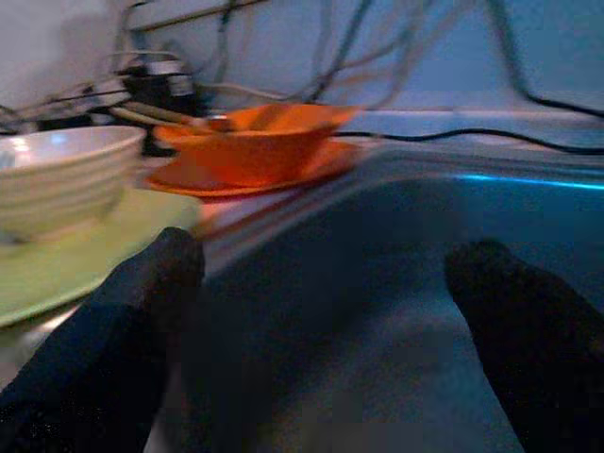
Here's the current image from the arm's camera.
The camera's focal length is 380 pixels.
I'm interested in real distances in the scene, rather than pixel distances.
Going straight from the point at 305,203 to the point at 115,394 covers 10.5 inches.
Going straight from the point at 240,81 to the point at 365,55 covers 9.9 inches.
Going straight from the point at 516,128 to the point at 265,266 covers 11.8 inches.
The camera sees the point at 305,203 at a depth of 12.7 inches.
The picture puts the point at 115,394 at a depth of 2.4 inches.
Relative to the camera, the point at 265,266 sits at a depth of 10.7 inches.
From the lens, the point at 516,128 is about 15.2 inches away.
